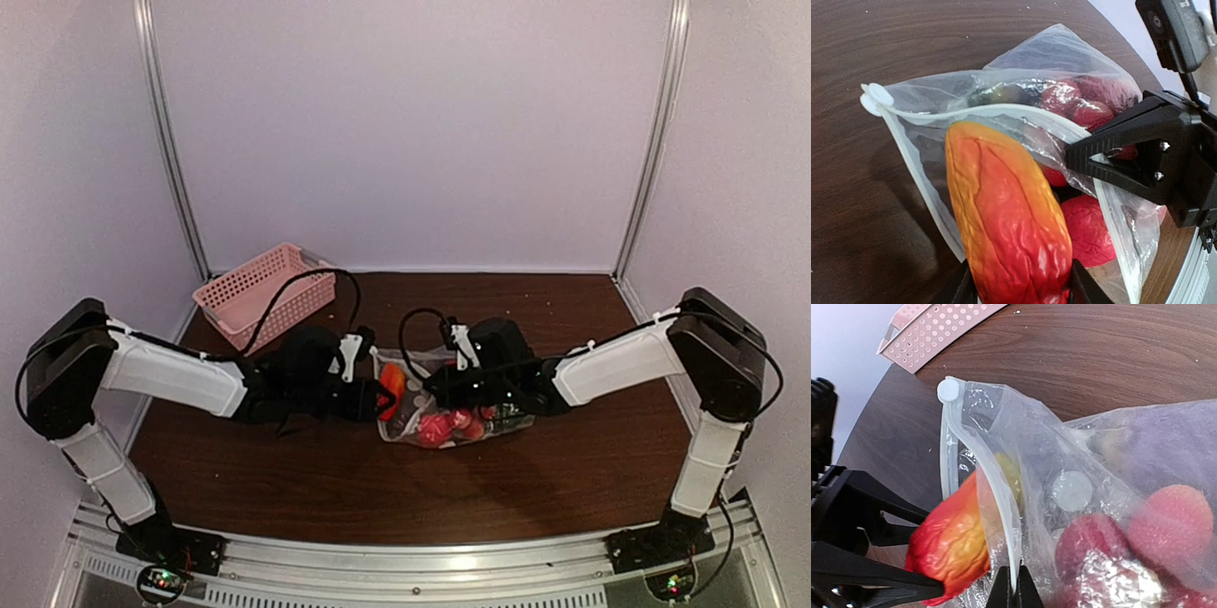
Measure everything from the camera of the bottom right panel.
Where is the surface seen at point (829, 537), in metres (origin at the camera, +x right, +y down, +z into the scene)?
(-0.114, 0.050, 0.103)

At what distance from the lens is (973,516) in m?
0.11

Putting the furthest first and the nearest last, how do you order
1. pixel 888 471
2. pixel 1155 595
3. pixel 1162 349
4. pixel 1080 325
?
pixel 888 471 > pixel 1080 325 > pixel 1162 349 > pixel 1155 595

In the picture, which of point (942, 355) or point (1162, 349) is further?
point (942, 355)

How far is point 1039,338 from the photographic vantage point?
0.25 meters

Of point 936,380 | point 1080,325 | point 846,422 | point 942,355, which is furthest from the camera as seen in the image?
point 846,422

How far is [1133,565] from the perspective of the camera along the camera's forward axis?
0.10 m

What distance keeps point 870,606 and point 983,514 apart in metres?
0.10

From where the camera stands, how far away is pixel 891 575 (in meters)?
0.10

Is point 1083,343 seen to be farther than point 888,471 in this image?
No

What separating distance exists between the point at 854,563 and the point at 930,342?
35.2cm

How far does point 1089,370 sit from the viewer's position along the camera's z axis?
19.3cm

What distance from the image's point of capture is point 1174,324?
6.43 inches

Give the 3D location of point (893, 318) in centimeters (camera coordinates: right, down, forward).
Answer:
(-27.0, -30.7, 39.9)

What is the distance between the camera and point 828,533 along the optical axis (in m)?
0.10

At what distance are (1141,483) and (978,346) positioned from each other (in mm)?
281

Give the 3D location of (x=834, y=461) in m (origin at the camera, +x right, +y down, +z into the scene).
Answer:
(-0.456, 0.016, 0.458)

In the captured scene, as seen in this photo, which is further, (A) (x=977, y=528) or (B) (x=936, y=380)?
(B) (x=936, y=380)

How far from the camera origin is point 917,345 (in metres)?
0.33

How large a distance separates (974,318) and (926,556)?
0.35m

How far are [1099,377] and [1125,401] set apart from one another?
35mm

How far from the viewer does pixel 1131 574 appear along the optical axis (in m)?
0.09

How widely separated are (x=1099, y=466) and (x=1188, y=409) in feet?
0.28
